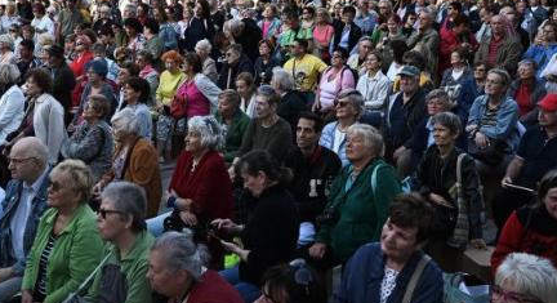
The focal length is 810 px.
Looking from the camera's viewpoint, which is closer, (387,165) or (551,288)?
(551,288)

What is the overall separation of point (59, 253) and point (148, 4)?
1394 cm

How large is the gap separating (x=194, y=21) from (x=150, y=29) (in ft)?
5.59

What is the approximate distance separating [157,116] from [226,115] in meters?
2.32

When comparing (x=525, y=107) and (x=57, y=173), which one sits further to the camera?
(x=525, y=107)

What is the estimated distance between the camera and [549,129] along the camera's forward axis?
6.68 meters

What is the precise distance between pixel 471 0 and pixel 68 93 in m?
11.7

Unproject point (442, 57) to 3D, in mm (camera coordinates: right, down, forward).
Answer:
(2358, -1363, 11976)

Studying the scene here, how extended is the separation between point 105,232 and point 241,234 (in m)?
0.98

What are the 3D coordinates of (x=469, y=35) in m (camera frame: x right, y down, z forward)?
(2.83, -1.73, 12.35)

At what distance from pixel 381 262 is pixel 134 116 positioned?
2.92 meters

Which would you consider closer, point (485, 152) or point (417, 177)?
point (417, 177)

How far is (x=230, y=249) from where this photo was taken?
512 cm

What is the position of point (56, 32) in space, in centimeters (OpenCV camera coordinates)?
(-424, -227, 1504)

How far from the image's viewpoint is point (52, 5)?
17454 mm

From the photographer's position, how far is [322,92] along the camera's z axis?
31.6 feet

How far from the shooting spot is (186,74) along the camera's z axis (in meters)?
9.75

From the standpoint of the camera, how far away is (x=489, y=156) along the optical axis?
771 centimetres

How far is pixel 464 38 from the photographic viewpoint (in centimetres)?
1219

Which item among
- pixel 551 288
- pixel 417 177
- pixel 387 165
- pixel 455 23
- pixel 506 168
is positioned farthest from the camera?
pixel 455 23

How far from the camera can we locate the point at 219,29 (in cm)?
1628

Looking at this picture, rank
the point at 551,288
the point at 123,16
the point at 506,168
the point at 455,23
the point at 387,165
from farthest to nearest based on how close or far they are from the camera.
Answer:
the point at 123,16
the point at 455,23
the point at 506,168
the point at 387,165
the point at 551,288

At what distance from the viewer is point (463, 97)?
357 inches
